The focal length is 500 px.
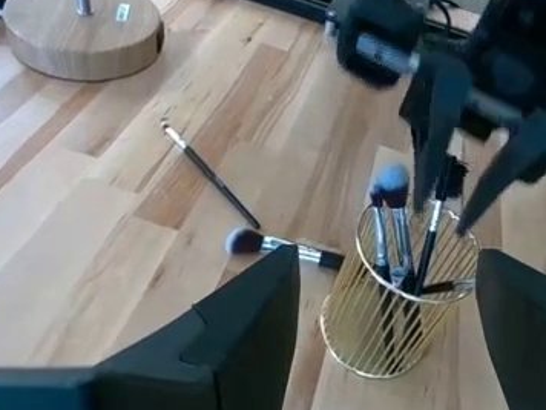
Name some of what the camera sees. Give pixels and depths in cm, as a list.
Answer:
- cup (401, 309): 28.4 cm

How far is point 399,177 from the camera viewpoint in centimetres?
28.9

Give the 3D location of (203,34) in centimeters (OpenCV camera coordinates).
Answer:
(-7.8, -19.6, 58.3)

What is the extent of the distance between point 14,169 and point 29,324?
138 mm

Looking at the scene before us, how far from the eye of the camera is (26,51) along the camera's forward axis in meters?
0.489

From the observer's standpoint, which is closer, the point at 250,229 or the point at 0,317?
the point at 0,317

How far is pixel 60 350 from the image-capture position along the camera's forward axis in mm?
330

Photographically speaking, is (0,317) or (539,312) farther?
(0,317)

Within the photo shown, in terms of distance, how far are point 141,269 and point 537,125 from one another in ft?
0.913

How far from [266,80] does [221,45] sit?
0.250 ft

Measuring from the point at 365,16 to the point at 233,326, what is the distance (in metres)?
0.229

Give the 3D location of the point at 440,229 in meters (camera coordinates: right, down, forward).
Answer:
(0.108, 0.016, 0.308)

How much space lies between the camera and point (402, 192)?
0.954 feet

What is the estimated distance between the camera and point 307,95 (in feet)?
1.750

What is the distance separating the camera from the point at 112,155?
1.449ft

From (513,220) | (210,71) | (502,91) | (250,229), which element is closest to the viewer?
(502,91)

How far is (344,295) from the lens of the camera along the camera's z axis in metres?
0.342

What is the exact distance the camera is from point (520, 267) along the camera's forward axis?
89 millimetres
